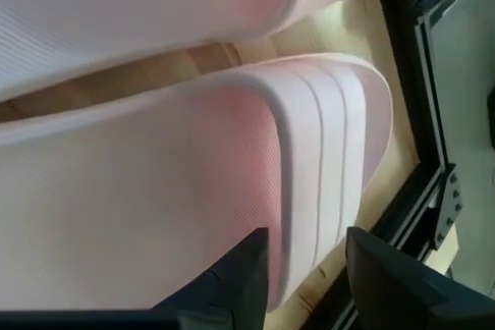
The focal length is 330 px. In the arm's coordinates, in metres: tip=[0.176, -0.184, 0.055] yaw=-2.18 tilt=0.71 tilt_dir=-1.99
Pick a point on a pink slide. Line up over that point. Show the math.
Pink slide: at (110, 193)
Spot straight below the gripper: (300, 234)
Gap right in the picture ≈ -0.044 m
Gap up in the picture ≈ 0.007 m
Picture right, in the arm's axes = (cos(yaw), sin(yaw)) = (cos(-2.18), sin(-2.18)) = (-0.572, -0.820)
Picture up, in the arm's axes = (-sin(yaw), cos(yaw)) = (0.820, -0.572)
Move = gap right · picture right + gap up · picture up = -0.044 · (-0.572, -0.820) + 0.007 · (0.820, -0.572) = (0.031, 0.032) m
Target = tip + move = (0.176, -0.184) + (0.031, 0.032) = (0.207, -0.152) m
Distance to move = √(0.031² + 0.032²) = 0.045 m
Lined up before moving (within 0.02 m)? 0.045 ≥ 0.02, so no
